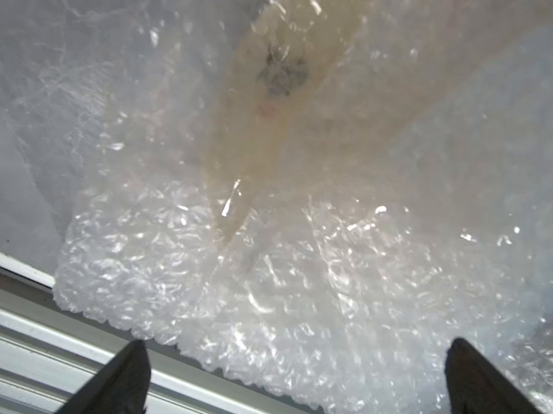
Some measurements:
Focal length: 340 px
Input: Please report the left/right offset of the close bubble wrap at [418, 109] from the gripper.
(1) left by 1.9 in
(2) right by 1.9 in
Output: 2
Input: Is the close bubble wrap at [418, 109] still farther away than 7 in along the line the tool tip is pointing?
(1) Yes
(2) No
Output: 2
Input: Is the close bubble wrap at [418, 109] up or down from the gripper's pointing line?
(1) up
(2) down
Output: 1
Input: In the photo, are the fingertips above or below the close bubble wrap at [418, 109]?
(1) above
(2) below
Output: 2
